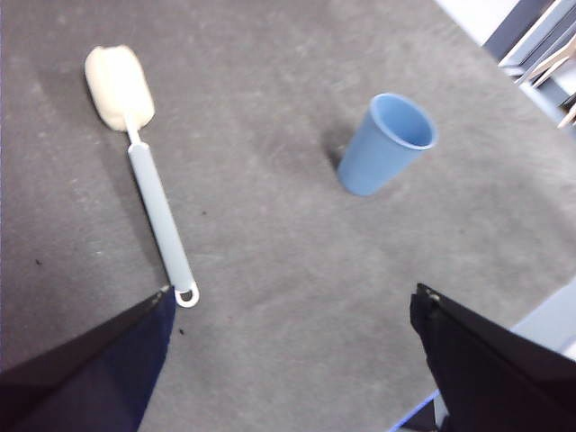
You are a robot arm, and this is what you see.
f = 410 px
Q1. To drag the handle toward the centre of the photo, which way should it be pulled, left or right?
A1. right

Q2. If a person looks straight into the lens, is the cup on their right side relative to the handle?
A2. no

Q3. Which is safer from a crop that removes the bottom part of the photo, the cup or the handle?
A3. the cup

